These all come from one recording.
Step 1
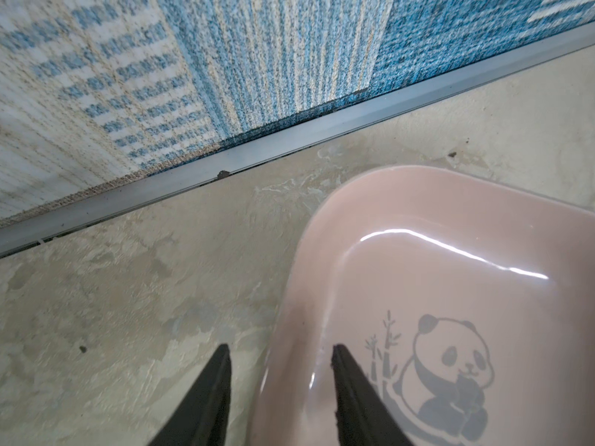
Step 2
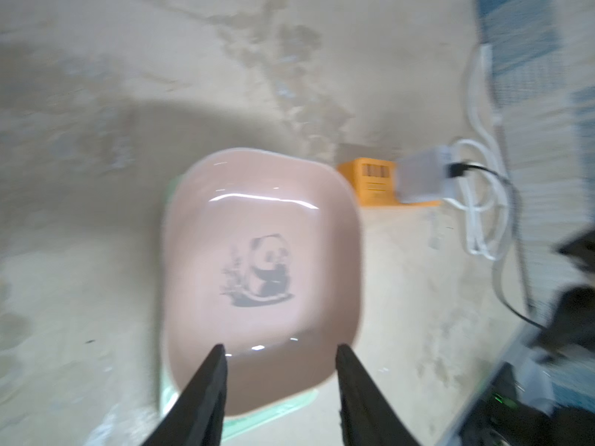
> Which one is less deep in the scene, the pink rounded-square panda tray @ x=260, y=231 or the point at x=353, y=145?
The pink rounded-square panda tray @ x=260, y=231
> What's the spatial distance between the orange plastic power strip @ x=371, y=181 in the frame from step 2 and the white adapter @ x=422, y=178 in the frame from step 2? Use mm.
About 55mm
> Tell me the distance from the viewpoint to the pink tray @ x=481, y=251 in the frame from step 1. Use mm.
About 133mm
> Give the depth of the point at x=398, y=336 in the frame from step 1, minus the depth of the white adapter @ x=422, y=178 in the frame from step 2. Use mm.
-151mm
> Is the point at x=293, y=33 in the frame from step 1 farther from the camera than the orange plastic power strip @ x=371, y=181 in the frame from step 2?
Nope
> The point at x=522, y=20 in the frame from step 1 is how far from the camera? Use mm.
About 202mm
